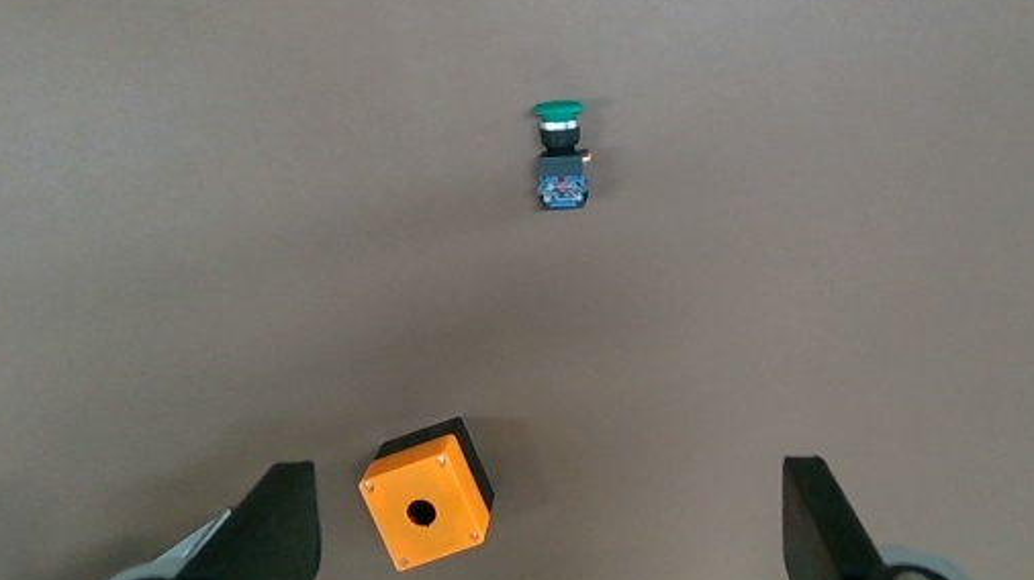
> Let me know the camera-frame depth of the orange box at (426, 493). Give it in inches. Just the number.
23.3
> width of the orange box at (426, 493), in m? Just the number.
0.087
